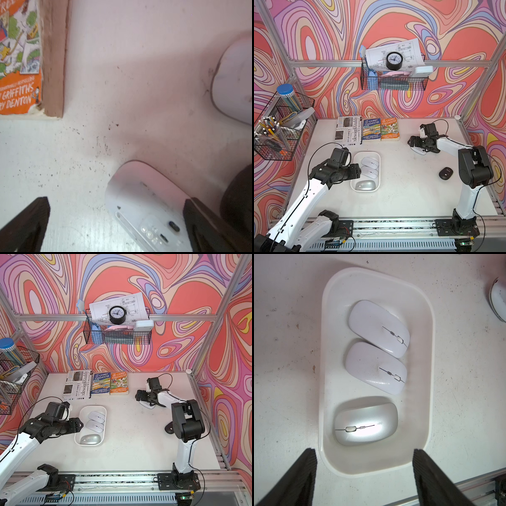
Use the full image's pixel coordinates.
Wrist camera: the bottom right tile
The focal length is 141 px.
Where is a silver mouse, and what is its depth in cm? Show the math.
Position in the image: (366, 424)
Endpoints: (334, 431), (398, 418)
Size in the image = sqrt((398 - 334)^2 + (431 - 418)^2) = 65 px
Actual size ≈ 10.7 cm
Distance = focal length * actual size / size in the image = 141 * 10.7 / 65 = 23.2 cm
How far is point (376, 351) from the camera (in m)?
0.224
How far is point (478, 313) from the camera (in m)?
0.334
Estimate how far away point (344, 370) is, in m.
0.232
